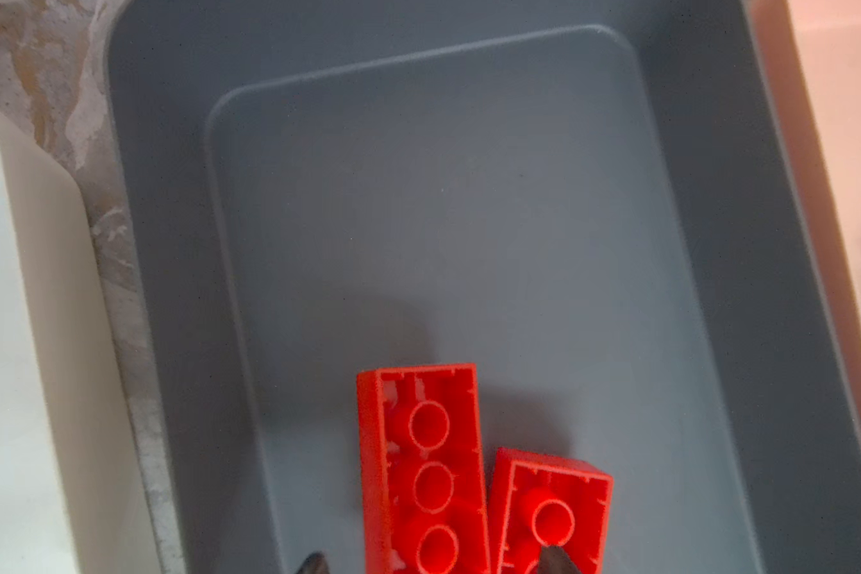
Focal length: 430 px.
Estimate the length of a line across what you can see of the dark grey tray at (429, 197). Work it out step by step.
Physical size ≈ 18.7 cm
Opposite edges: (162, 397), (816, 290)
Size in the image = √((816 - 162)² + (397 - 290)²) = 663 px
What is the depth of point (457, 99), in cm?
16.3
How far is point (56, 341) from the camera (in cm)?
11.7
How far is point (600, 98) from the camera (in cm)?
16.6
